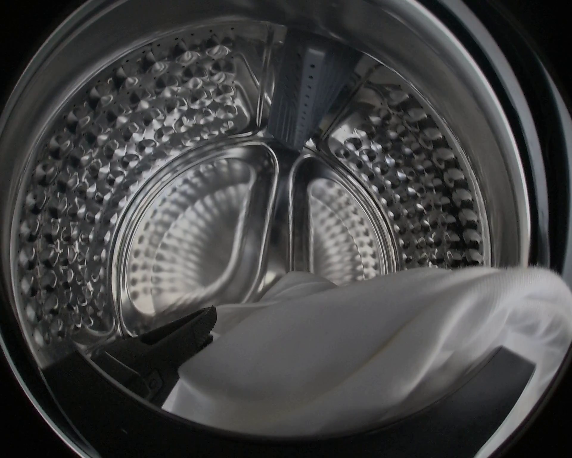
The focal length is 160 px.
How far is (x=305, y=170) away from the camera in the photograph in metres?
0.211

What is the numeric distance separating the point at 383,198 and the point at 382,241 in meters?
0.077

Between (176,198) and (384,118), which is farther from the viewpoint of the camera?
(176,198)

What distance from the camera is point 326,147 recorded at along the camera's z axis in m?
0.200

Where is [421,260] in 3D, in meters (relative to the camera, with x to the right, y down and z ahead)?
(0.199, 0.046, 0.180)

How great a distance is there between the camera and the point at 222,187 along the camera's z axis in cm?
19.2

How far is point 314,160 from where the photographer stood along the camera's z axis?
8.30 inches

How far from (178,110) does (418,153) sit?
0.801ft

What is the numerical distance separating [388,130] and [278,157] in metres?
0.140

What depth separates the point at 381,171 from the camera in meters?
0.173

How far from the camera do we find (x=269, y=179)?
7.89 inches

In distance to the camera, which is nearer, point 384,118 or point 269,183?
point 384,118

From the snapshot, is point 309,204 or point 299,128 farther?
point 309,204

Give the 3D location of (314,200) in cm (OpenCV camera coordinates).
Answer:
(4.0, -4.0, 21.5)

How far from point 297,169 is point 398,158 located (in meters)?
0.130

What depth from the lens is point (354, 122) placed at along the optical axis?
0.471 feet

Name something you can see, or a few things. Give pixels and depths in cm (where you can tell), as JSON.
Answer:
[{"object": "white garment", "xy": [357, 345]}, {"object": "steel drum", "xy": [178, 150], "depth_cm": 14.7}]

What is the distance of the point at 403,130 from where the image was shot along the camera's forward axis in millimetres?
116
